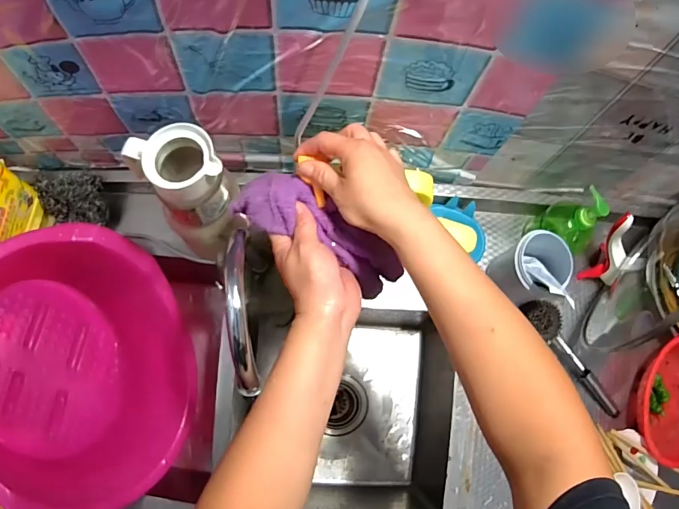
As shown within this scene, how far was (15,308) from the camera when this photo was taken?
591mm

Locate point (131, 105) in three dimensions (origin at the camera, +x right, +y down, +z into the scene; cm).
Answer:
(-23.8, -17.2, 47.0)

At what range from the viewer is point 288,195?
1.370 feet

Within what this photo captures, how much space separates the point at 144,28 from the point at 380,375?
0.670m

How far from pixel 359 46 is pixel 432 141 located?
203 mm

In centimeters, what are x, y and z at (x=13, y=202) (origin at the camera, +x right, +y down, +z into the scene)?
(-47.9, -7.7, 55.1)

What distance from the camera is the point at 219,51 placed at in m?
0.380

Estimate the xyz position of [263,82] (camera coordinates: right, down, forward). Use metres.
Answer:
(-0.074, -0.172, 0.433)

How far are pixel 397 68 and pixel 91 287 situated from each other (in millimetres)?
561

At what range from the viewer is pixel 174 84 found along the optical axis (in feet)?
1.411

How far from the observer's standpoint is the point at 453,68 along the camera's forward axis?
0.403 metres

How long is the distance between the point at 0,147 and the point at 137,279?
300mm

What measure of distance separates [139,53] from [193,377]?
483 mm

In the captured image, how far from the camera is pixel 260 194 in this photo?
1.378 feet

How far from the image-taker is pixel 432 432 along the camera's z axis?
2.622 ft

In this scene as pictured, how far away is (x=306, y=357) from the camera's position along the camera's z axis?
14.73 inches

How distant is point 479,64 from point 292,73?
179 millimetres

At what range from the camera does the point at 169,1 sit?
309 millimetres
